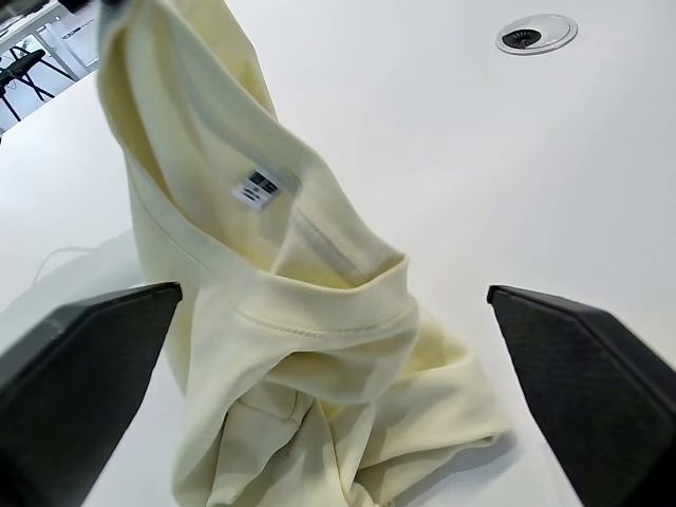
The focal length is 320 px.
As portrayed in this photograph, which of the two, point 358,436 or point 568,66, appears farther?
point 568,66

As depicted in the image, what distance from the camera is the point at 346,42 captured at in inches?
14.00

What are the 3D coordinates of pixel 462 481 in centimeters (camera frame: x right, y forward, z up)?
(5.0, 13.0, -8.4)

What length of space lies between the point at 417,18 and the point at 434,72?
0.110m

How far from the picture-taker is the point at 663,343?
130 millimetres

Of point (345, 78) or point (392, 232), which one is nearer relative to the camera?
point (392, 232)

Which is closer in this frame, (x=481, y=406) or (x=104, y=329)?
(x=104, y=329)

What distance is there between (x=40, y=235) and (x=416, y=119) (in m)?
0.393

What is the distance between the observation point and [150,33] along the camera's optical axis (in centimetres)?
9.7

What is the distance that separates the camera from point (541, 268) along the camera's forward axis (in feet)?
0.535

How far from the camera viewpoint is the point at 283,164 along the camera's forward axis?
0.102m

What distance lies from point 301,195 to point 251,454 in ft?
0.332

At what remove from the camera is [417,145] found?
237mm

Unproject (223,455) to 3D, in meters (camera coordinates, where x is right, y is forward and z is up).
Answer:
(-0.045, 0.126, -0.072)

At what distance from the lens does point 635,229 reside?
0.159 meters

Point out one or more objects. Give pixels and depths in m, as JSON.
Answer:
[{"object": "small white label", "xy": [255, 189], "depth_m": 0.118}]

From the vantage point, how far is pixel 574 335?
64mm

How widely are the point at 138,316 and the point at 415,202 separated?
174 millimetres
